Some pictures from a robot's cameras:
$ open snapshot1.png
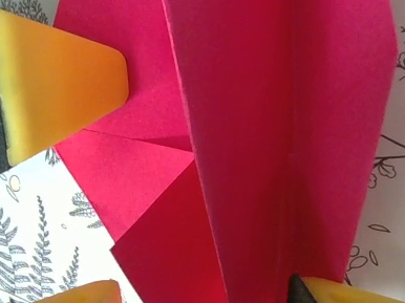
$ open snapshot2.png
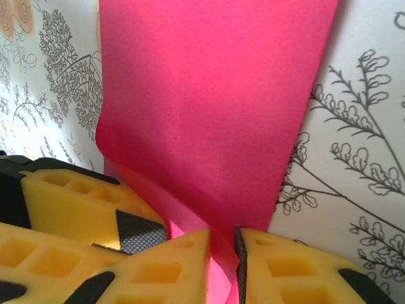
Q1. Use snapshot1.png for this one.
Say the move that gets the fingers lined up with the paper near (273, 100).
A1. right: 1.5 centimetres, up: 4.1 centimetres

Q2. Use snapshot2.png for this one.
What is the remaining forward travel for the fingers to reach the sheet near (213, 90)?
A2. 1.0 centimetres

